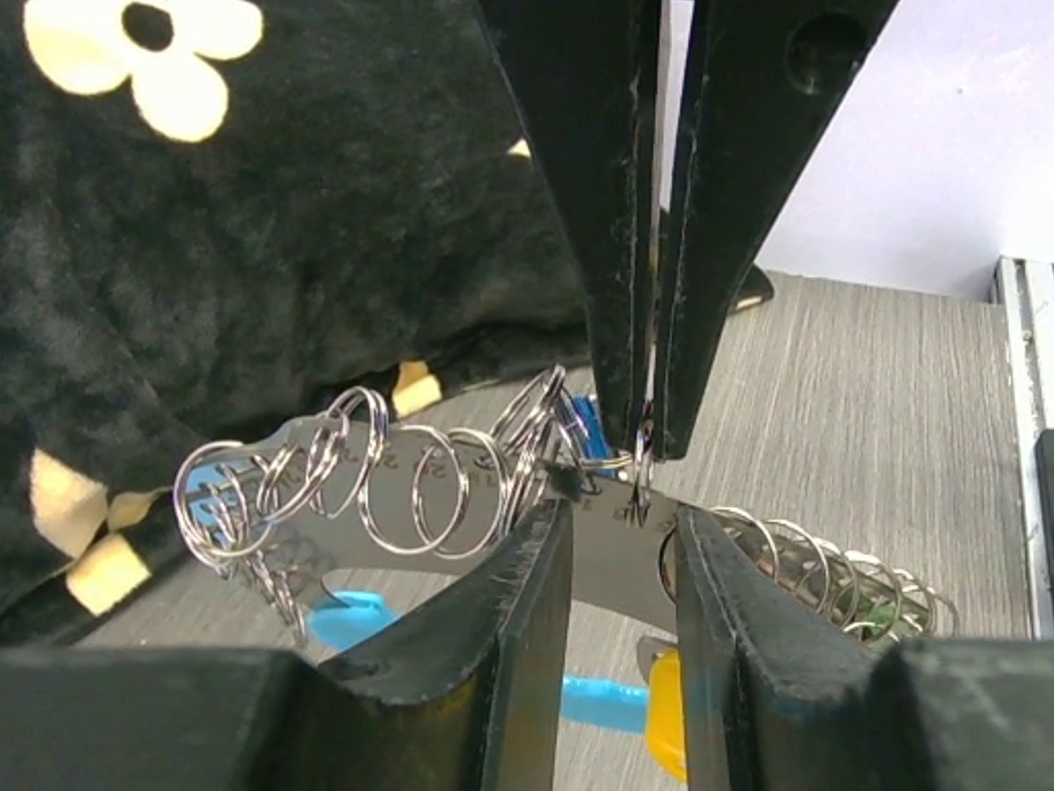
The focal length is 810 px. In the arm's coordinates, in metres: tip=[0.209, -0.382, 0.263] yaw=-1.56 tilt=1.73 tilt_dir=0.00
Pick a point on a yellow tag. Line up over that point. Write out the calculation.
Yellow tag: at (664, 732)
Where the gripper would land: (619, 518)
Offset right in the image: about 0.008 m
Offset up in the image: about -0.014 m
Image right, in the arm's axes = (cos(yaw), sin(yaw)) = (cos(-1.56), sin(-1.56)) = (0.011, -1.000)
Image up, in the arm's axes = (-sin(yaw), cos(yaw)) = (1.000, 0.011)
Move = offset right * image right + offset up * image up = 0.008 * (0.011, -1.000) + (-0.014) * (1.000, 0.011) = (-0.014, -0.008) m
Goal = tip + move = (0.209, -0.382) + (-0.014, -0.008) = (0.195, -0.390) m
Length of the move = sqrt((-0.014)^2 + (-0.008)^2) = 0.016 m
Lined up before moving (within 0.02 m)? 0.016 < 0.02, so yes
